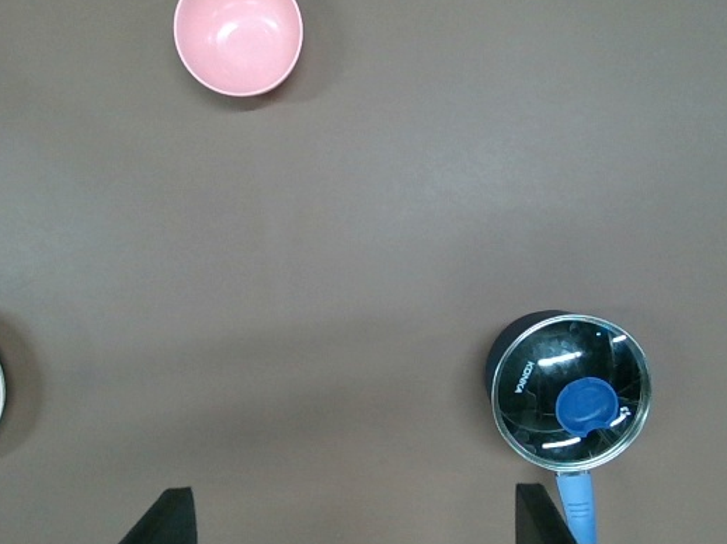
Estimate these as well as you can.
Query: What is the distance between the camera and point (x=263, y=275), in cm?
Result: I'd say 65.5 cm.
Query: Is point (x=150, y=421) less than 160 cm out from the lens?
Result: yes
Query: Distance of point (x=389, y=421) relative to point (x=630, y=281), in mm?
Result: Approximately 336 mm.
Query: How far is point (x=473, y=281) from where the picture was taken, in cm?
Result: Point (x=473, y=281) sits about 64.2 cm away.
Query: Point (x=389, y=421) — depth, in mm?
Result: Looks like 657 mm.
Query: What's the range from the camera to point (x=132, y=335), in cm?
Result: 66.8 cm, roughly.
